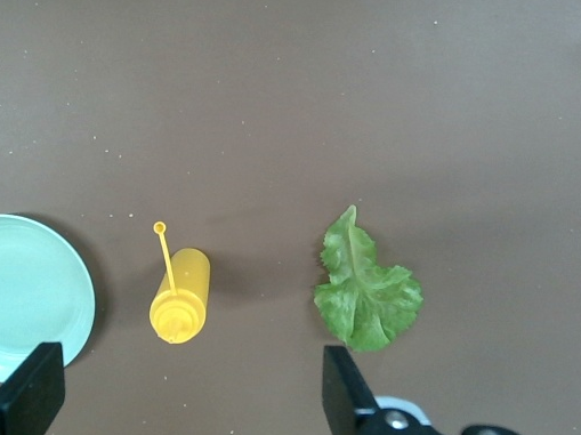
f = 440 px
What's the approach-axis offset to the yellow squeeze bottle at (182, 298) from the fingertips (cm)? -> around 19.7 cm
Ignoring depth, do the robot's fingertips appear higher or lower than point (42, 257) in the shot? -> lower
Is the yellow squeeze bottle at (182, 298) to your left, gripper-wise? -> yep
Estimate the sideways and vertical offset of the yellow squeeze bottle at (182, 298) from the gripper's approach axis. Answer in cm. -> left 2.4 cm, down 4.9 cm
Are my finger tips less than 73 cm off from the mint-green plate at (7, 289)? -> yep
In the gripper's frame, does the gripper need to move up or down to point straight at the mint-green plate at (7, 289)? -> down
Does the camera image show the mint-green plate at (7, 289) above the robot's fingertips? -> yep
